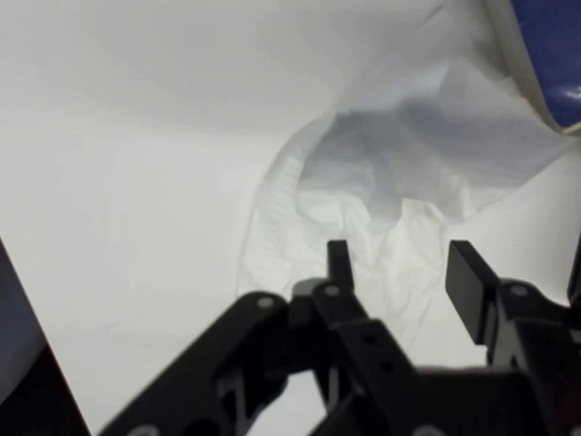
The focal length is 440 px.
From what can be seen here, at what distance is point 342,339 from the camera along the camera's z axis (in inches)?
3.78

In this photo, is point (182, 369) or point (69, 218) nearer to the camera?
point (182, 369)

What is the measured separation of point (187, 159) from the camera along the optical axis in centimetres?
24.1

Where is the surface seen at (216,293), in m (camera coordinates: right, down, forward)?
(-0.047, 0.048, 0.286)

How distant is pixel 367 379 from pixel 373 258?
145 millimetres

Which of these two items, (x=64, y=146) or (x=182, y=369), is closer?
(x=182, y=369)

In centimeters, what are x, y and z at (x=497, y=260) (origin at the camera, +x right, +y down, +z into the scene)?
(11.1, 2.3, 23.2)

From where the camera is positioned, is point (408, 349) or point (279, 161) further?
point (408, 349)

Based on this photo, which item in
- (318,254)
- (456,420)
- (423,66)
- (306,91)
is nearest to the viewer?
(456,420)

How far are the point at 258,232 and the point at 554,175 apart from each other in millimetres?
150

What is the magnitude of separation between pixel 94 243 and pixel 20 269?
0.07 m

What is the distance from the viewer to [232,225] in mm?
256

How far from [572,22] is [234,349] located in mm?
137

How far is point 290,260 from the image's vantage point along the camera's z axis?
23.8cm

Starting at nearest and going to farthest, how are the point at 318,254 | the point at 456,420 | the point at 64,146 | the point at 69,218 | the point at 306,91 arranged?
the point at 456,420 → the point at 306,91 → the point at 318,254 → the point at 64,146 → the point at 69,218

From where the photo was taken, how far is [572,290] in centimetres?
22.5

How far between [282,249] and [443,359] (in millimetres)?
130

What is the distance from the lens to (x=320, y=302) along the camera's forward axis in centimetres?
12.1

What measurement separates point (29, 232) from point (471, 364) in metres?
0.29

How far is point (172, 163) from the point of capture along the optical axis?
244 mm

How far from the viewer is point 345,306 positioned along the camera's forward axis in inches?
4.64

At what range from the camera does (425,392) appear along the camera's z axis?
0.08m

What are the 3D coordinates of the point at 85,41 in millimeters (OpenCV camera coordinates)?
(-98, -84, 219)
